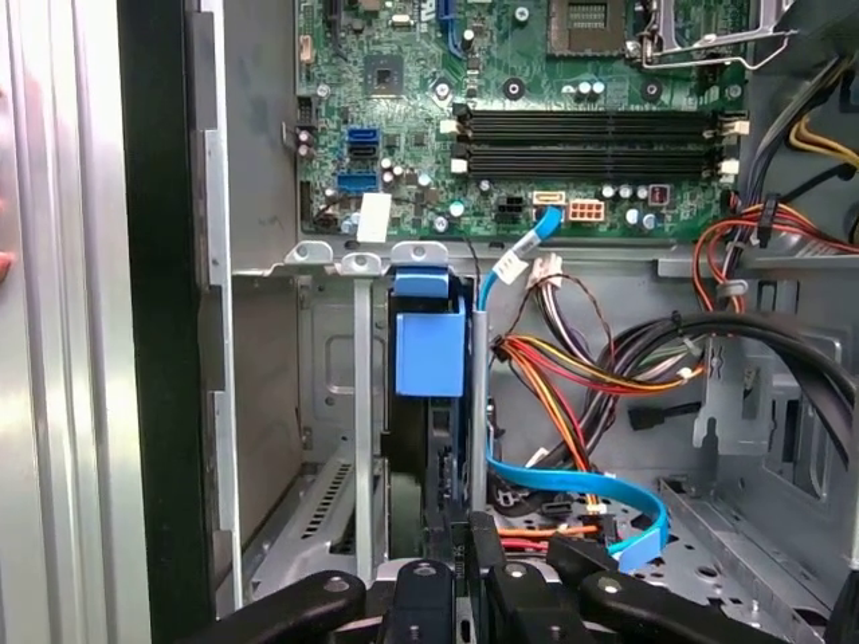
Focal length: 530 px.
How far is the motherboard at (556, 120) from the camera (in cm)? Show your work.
Actual size: about 23.9 cm
Edges: (297, 120), (742, 120)
Apparent size = 742 - 297 = 445 px
Distance = focal length * actual size / apparent size = 530 * 23.9 / 445 = 28.5 cm
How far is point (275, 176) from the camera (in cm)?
27.3
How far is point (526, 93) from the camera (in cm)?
29.4
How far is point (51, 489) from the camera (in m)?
0.349
